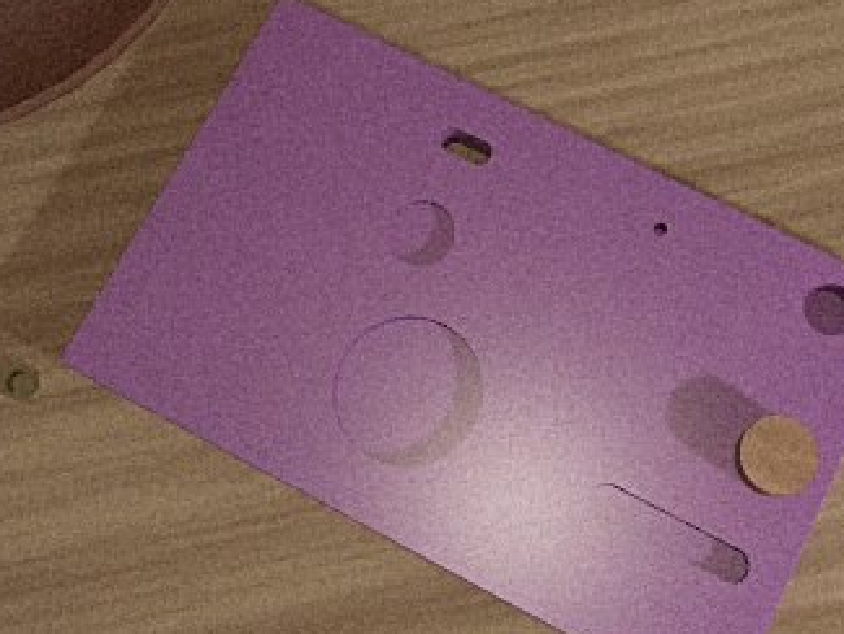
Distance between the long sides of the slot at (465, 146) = 0.008 m
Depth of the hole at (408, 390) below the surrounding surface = 0.004 m
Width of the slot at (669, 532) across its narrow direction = 0.009 m
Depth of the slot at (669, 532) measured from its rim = 0.006 m
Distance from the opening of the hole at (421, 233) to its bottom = 0.003 m
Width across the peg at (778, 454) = 0.021 m
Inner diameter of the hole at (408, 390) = 0.042 m
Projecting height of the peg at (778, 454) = 0.011 m
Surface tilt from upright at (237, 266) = 90 deg
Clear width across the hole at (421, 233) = 0.020 m
